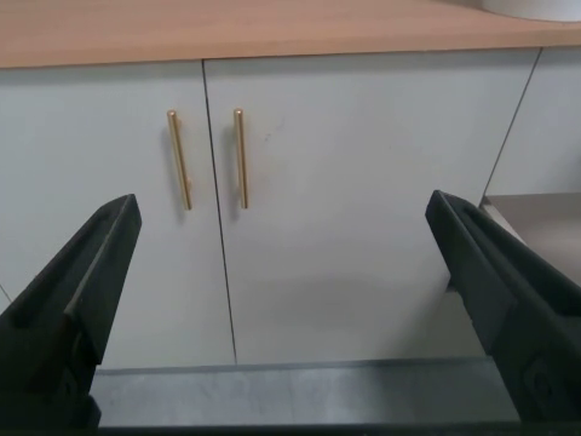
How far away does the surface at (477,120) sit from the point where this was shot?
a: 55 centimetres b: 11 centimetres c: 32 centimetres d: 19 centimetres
a
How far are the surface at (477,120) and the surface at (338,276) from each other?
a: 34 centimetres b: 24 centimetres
a
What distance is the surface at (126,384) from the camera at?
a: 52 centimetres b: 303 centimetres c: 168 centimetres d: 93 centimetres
d
